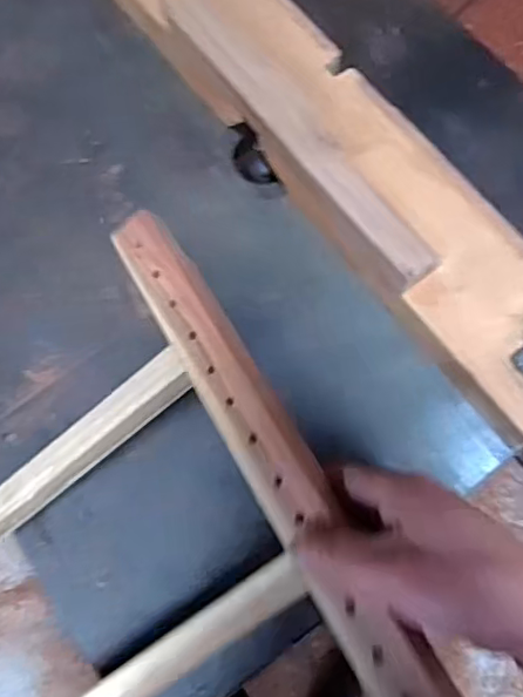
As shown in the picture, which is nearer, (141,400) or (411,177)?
(141,400)

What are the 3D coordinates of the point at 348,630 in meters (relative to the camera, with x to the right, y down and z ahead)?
(0.043, 0.137, 0.333)

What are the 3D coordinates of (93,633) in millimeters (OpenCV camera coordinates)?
(-121, 205, 499)

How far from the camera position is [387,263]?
0.477 metres

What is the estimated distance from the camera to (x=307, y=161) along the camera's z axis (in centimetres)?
49.5

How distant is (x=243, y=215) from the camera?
0.565 metres

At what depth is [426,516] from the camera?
0.323 metres

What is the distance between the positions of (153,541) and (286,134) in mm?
323

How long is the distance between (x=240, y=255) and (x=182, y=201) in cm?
7.3

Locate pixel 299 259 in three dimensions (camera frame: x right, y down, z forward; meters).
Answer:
(0.031, -0.073, 0.548)

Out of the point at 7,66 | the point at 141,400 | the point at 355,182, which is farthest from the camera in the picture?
the point at 7,66

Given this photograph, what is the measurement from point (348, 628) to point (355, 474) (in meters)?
0.076

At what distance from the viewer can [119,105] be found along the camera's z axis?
603mm

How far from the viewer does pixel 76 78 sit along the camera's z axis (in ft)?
2.006

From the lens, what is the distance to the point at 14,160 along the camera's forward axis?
1.938ft

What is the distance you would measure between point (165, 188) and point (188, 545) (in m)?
0.293

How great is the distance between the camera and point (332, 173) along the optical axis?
0.495 metres

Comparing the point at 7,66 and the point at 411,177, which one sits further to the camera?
the point at 7,66

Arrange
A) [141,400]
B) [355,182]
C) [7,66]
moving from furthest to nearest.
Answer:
[7,66], [355,182], [141,400]

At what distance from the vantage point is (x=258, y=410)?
1.233 ft

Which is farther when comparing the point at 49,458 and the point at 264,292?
the point at 264,292

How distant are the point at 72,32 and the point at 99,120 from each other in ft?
0.332

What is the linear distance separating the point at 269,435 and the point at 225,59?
0.317 m
